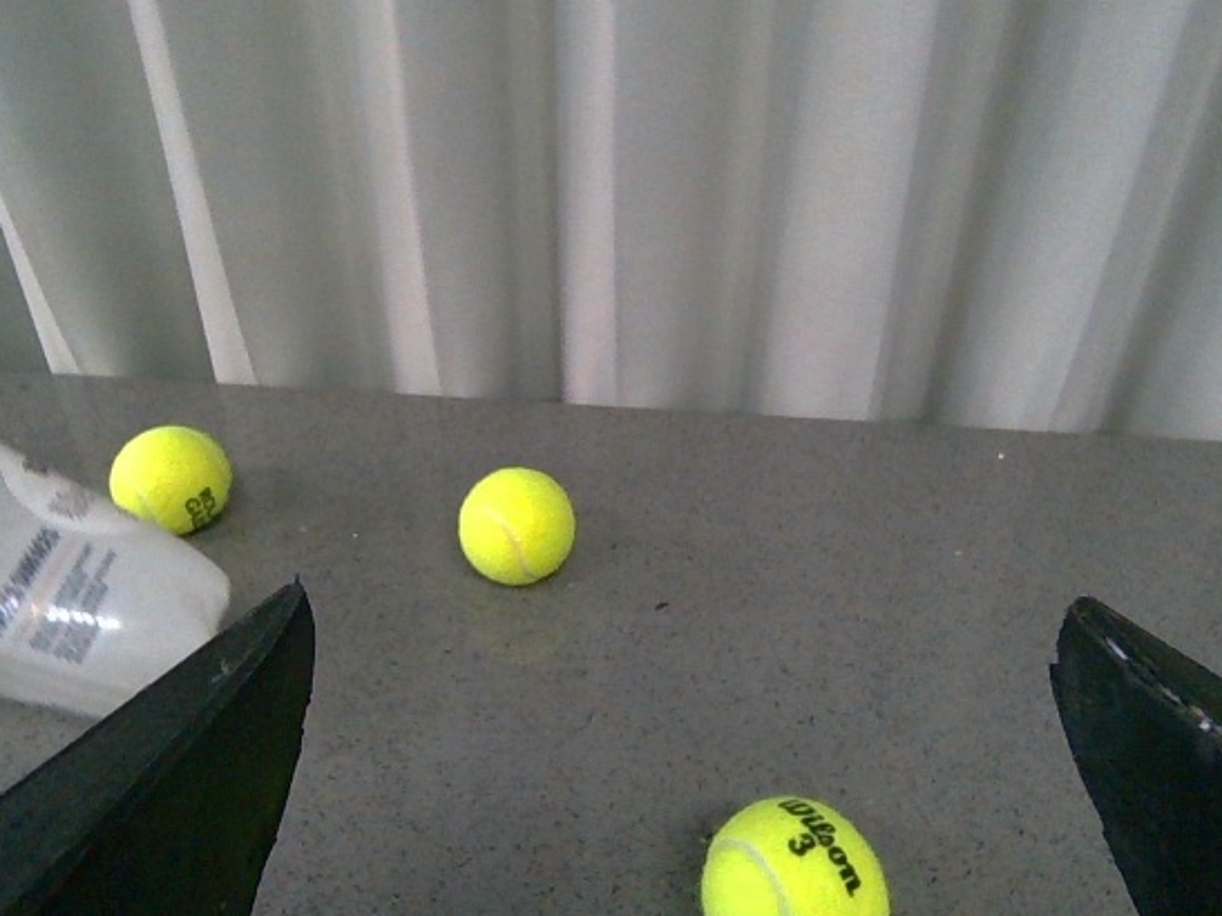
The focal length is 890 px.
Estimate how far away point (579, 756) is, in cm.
42.4
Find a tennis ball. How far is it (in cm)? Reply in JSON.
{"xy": [791, 874], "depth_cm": 30.7}
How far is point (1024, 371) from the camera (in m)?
0.688
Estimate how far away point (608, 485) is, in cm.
62.5
